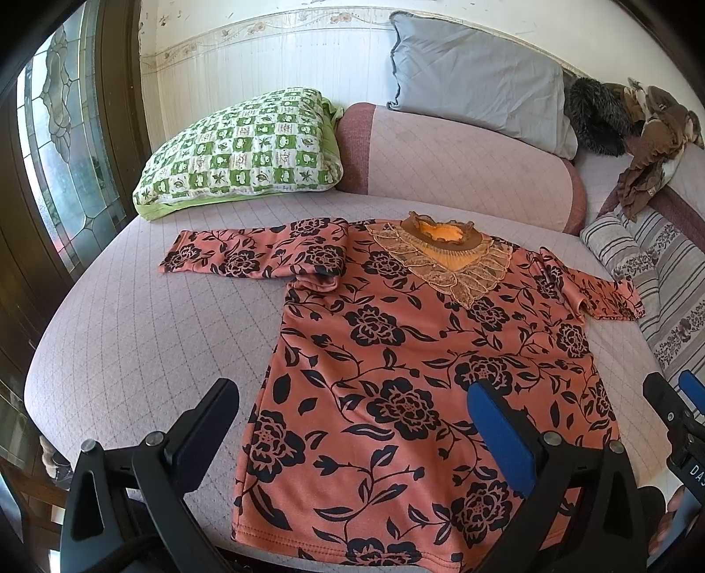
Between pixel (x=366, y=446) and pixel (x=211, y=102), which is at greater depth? Pixel (x=211, y=102), I'd say.
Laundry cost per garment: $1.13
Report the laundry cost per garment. $1.13
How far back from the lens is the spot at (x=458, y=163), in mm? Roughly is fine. 546 mm or so.
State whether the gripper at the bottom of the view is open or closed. open
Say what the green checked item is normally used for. It is normally used to rest or support the head.
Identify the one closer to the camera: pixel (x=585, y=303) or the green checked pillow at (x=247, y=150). Pixel (x=585, y=303).
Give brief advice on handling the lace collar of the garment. grip gently, avoid snagging the lace
